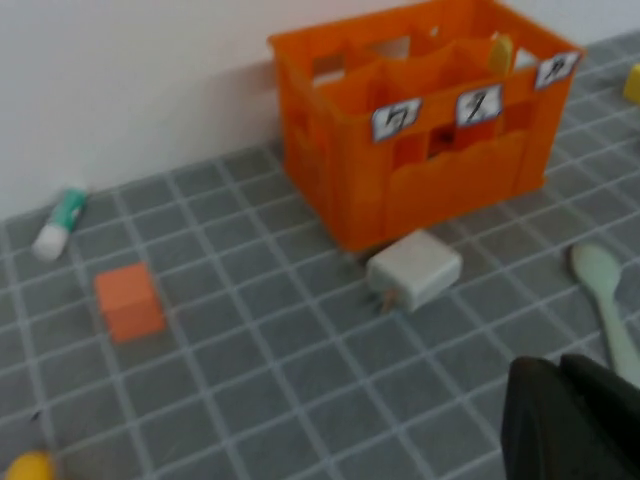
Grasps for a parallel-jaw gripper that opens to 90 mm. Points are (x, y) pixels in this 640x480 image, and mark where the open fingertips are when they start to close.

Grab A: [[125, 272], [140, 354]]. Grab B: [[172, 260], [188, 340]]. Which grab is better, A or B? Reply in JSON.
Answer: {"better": "A", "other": "slips"}

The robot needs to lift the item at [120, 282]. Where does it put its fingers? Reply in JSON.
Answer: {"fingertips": [[92, 324], [173, 298]]}

